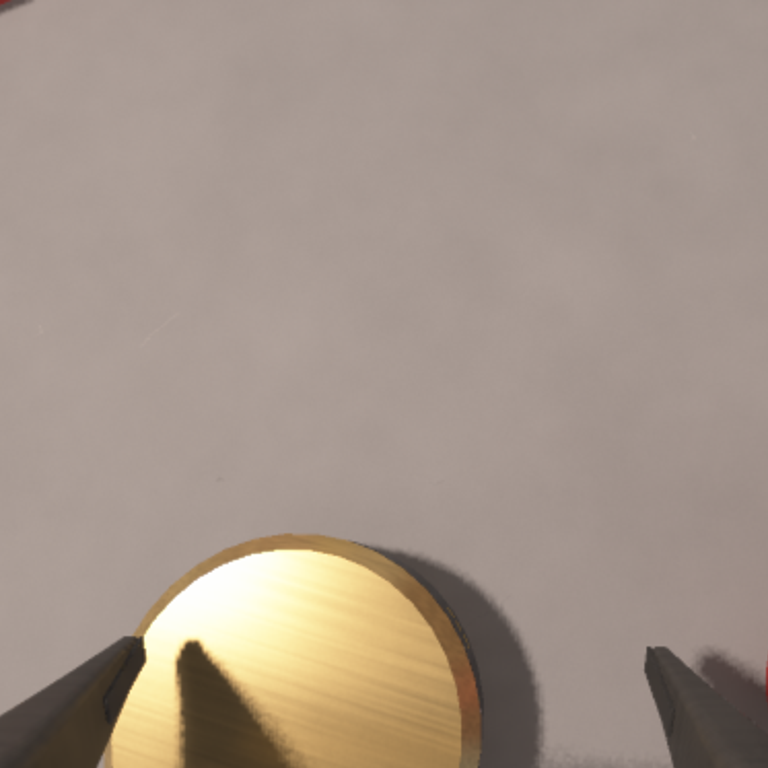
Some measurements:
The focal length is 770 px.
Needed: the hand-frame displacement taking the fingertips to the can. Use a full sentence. The gripper-frame move from the fingertips to the can is 0.8 inches left, 0.4 inches down and 0.2 inches forward.
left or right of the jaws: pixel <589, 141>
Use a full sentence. Relative to my fingers, pixel <589, 141> is on my right.
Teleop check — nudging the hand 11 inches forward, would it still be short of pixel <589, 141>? No
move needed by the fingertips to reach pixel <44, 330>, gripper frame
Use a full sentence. Measured from the fingertips in the gripper frame, pixel <44, 330> lies 4.4 inches left, 1.7 inches up and 3.6 inches forward.
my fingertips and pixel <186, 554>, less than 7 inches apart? Yes
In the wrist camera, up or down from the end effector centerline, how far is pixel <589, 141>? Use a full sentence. The gripper's vertical error to pixel <589, 141>, expressed in its own frame, is 3.8 inches up.
